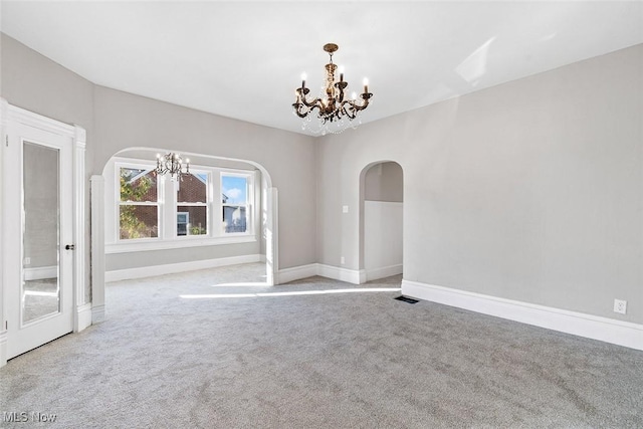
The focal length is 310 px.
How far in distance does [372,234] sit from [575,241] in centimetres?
305

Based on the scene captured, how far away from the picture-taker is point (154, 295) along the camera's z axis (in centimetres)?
477

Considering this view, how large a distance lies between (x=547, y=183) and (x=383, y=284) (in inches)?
112

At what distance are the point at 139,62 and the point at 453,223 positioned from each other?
4.14 metres

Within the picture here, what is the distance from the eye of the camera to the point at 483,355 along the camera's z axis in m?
2.81

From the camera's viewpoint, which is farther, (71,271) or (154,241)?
(154,241)

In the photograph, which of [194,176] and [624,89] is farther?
[194,176]

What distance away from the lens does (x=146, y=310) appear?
4.05 m

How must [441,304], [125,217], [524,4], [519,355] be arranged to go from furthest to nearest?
[125,217]
[441,304]
[519,355]
[524,4]

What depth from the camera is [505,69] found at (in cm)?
337

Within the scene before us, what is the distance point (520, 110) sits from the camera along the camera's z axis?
3.62 metres

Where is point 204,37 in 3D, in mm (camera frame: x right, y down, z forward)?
(-1011, -1527, 2707)

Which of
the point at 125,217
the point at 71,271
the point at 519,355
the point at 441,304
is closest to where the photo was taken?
the point at 519,355

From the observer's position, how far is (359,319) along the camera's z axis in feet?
12.1

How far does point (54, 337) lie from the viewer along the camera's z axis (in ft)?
10.3

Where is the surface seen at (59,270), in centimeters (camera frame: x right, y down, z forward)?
(-271, 58, 324)

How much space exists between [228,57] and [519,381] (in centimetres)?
375

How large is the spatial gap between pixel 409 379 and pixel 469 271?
84.9 inches

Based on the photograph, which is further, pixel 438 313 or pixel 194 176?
pixel 194 176

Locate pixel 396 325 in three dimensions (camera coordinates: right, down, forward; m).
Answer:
(0.85, 1.25, 3.55)

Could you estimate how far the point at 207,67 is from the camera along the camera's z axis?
3.27 m

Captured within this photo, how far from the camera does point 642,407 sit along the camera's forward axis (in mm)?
2082

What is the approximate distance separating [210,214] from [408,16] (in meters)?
6.04
